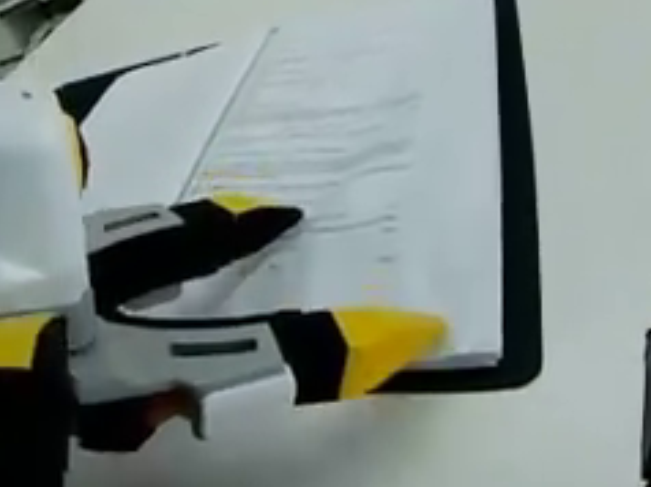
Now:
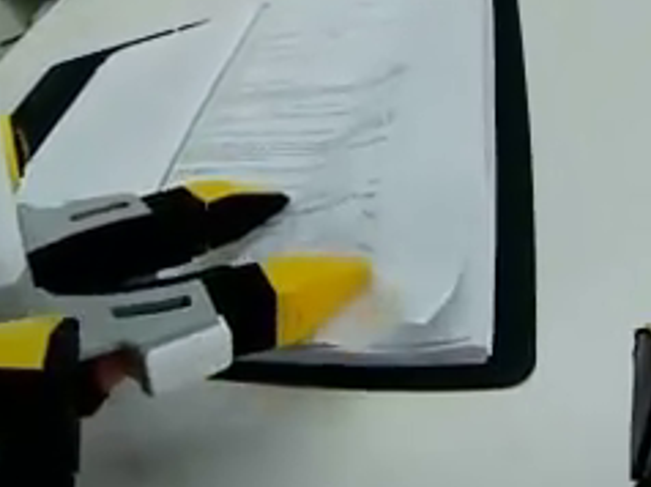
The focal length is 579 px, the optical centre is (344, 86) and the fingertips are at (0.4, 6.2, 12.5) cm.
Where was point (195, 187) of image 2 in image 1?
[219, 200]
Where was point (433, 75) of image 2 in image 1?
[441, 100]
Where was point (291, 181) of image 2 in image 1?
[305, 197]
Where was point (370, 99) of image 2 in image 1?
[382, 122]
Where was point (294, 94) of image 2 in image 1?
[305, 115]
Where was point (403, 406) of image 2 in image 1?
[414, 407]
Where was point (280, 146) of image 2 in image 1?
[293, 165]
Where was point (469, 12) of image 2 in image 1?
[473, 39]
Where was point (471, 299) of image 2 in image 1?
[481, 307]
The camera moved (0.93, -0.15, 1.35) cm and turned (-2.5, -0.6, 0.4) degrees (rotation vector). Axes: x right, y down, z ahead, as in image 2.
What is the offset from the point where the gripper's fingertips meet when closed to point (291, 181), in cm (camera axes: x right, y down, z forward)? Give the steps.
Same point in image 1: (305, 197)
Lens distortion: small
With the camera's turn undone = (305, 197) rotated by (2.5, 0.6, -0.4) degrees = (312, 171)
Parallax in x = 312 − 291 = 21 px
Pixels from centre = 312 − 344 = -32 px
Depth = (focal length × move right − pixels from centre × move ahead) ÷ parallax = (579 × 0.93 − (-32) × 1.35) ÷ 21 = (538.47 − (-43.2)) ÷ 21 = 581.67 ÷ 21 = 27.7 cm
Right of the camera = (x − centre x) × depth ÷ focal length = (291 − 344) × 27.7 ÷ 579 = -2.5 cm
Down from the camera = (y − centre y) × depth ÷ focal length = (181 − 86) × 27.7 ÷ 579 = 4.5 cm
Offset = (right, down, depth) − fingertips = (-2.5, 4.5, 27.7) − (0.4, 6.2, 12.5) = (-2.9, -1.7, 15.2) cm
Between the fingers? no
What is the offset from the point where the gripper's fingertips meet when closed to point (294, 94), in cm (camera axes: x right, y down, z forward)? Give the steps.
Same point in image 1: (305, 115)
Lens distortion: small
With the camera's turn undone = (305, 115) rotated by (2.5, 0.6, -0.4) degrees = (311, 90)
Parallax in x = 311 − 294 = 17 px
Pixels from centre = 311 − 344 = -33 px
Depth = (focal length × move right − pixels from centre × move ahead) ÷ parallax = (579 × 0.93 − (-33) × 1.35) ÷ 17 = (538.47 − (-44.55)) ÷ 17 = 583.02 ÷ 17 = 34.3 cm
Right of the camera = (x − centre x) × depth ÷ focal length = (294 − 344) × 34.3 ÷ 579 = -3.0 cm
Down from the camera = (y − centre y) × depth ÷ focal length = (94 − 86) × 34.3 ÷ 579 = 0.5 cm
Offset = (right, down, depth) − fingertips = (-3.0, 0.5, 34.3) − (0.4, 6.2, 12.5) = (-3.4, -5.7, 21.8) cm
Between the fingers? no
